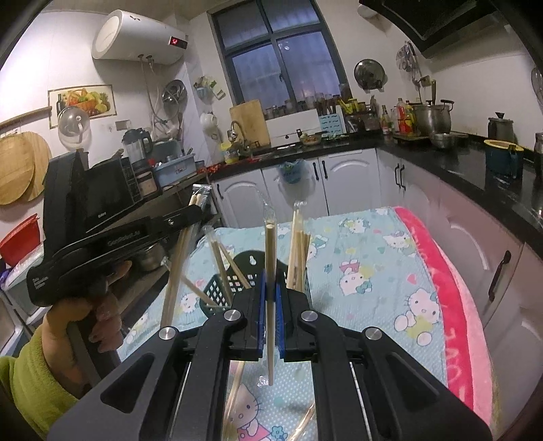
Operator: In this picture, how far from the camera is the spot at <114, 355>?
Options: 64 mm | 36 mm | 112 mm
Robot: 112 mm
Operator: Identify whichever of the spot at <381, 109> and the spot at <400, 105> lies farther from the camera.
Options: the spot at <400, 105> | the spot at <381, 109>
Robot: the spot at <381, 109>
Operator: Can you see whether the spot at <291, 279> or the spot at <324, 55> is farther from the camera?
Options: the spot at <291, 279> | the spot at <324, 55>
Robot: the spot at <324, 55>
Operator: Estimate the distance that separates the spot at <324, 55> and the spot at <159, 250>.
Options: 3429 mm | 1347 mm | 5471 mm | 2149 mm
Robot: 2149 mm
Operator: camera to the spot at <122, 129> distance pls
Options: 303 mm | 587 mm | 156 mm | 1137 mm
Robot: 1137 mm
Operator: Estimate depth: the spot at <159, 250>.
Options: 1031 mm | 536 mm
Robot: 1031 mm
